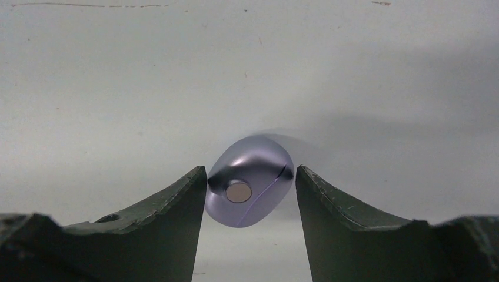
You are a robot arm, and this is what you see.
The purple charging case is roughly 6.3 centimeters across.
